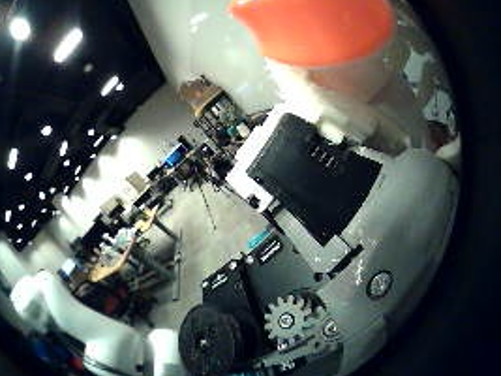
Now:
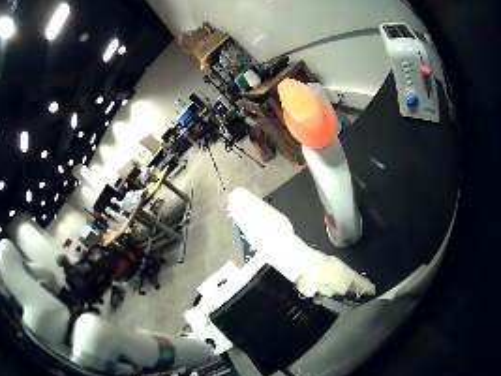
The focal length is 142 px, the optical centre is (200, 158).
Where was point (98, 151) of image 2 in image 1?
[81, 183]
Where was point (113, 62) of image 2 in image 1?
[109, 97]
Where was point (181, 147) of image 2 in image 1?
[166, 187]
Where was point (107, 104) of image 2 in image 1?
[97, 137]
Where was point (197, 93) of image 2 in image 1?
[186, 135]
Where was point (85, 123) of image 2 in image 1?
[73, 152]
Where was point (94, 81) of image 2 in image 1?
[89, 113]
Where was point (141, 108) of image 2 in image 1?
[128, 145]
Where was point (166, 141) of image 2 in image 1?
[152, 180]
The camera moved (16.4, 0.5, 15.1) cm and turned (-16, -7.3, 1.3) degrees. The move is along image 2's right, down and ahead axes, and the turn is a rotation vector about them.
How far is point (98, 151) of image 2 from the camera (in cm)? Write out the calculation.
In image 1: (81, 183)
Lens distortion: too large to triangulate
Depth by eye ≈ 643.3 cm
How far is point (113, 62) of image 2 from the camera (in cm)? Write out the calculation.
In image 1: (109, 97)
Lens distortion: too large to triangulate
Depth by eye ≈ 347.4 cm
